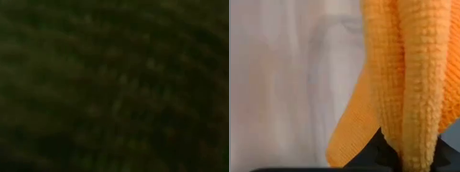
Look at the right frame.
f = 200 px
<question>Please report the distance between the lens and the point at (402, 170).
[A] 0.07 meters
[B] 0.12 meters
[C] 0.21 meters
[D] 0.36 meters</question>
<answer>A</answer>
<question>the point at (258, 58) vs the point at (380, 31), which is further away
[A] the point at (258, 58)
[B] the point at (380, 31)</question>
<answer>A</answer>
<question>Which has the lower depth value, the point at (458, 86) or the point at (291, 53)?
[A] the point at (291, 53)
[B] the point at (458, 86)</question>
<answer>B</answer>
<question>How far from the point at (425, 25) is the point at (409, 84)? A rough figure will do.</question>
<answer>0.02 meters</answer>
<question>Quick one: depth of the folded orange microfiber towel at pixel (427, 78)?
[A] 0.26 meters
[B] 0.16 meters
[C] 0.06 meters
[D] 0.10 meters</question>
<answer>C</answer>
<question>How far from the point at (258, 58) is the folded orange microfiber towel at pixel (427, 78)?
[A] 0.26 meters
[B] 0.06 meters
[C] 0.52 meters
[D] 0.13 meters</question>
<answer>A</answer>
